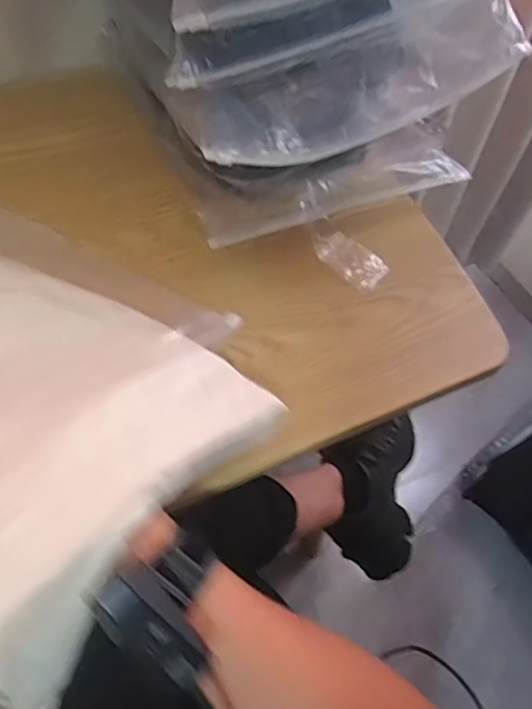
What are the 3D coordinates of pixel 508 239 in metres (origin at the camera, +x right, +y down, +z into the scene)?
(0.612, -0.291, 1.396)

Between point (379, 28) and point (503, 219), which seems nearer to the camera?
point (379, 28)

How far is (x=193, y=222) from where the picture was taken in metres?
0.567

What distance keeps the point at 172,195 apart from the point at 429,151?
0.296 meters

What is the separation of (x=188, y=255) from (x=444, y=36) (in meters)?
0.313

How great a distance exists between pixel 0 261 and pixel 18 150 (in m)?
0.209

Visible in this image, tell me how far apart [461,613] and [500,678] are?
0.430 feet

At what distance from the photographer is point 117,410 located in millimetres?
370

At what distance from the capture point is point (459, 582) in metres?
1.149

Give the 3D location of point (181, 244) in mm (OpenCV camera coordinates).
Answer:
(-85, -111, 557)

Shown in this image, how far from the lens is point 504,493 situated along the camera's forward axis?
1.127 m

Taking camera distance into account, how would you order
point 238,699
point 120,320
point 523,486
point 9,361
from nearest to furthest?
point 238,699 → point 9,361 → point 120,320 → point 523,486

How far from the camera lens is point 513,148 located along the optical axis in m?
1.080

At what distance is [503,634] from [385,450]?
60.4 centimetres

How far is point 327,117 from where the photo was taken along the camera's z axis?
1.666 feet

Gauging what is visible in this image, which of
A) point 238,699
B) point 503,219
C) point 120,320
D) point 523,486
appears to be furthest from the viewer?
point 503,219

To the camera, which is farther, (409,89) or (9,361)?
(409,89)

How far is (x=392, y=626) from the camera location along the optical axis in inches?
43.95

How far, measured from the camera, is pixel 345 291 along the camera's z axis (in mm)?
558

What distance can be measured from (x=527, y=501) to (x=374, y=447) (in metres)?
0.505

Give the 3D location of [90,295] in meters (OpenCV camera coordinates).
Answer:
(-0.154, -0.052, 0.487)

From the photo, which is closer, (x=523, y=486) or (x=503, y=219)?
(x=523, y=486)

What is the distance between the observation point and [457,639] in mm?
1134
